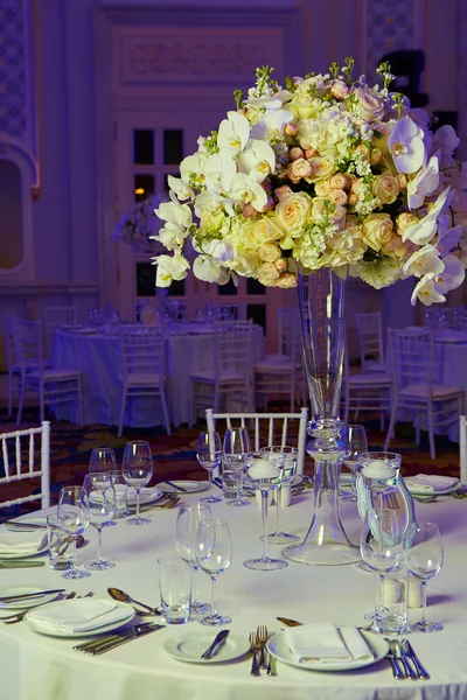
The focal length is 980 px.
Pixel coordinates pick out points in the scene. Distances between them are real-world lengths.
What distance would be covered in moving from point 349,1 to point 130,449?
355 inches

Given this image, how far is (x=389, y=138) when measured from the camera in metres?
2.00

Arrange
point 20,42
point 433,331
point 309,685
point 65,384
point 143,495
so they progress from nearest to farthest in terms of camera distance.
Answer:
point 309,685 < point 143,495 < point 433,331 < point 65,384 < point 20,42

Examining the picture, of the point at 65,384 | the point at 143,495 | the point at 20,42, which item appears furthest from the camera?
the point at 20,42

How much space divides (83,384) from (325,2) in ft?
16.7

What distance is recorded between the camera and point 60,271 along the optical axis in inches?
404

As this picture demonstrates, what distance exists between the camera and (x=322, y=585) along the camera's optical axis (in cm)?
198

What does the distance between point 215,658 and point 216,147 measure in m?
1.09

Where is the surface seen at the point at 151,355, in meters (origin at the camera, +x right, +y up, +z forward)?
(-0.62, -0.04, 7.40)

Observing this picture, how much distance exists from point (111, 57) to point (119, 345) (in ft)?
12.8

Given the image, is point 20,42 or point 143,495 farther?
point 20,42

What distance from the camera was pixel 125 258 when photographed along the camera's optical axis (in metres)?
10.4

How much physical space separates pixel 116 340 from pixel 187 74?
3744 mm

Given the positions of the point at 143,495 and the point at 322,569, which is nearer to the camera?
the point at 322,569

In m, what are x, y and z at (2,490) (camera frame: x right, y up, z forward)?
(-1.34, -0.82, 5.69)

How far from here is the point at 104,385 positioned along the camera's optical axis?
7898 millimetres

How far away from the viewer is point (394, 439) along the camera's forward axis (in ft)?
23.9

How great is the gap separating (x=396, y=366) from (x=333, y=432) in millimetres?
4666

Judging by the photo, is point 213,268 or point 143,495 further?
point 143,495

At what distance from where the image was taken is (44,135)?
1013 cm

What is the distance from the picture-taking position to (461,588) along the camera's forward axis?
1.94m

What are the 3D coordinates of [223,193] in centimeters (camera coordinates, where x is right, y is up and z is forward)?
(-2, 33, 207)

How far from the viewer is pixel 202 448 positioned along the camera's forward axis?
263cm
